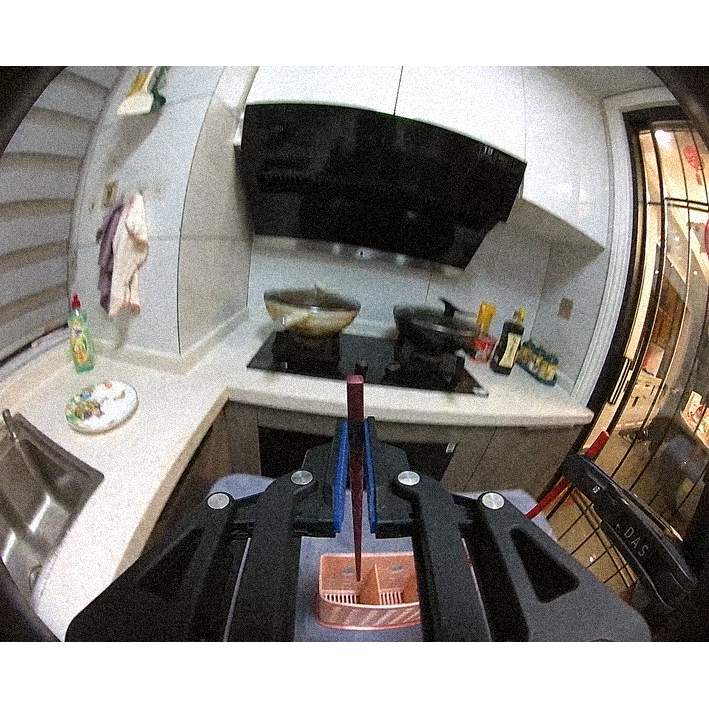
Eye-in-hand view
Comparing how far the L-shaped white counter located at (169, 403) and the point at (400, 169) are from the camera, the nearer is the L-shaped white counter located at (169, 403).
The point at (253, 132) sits 56.9 cm from the camera.
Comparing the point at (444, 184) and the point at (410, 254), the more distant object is the point at (410, 254).
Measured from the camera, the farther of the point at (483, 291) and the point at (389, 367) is the point at (483, 291).
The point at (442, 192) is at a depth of 71.2 cm.
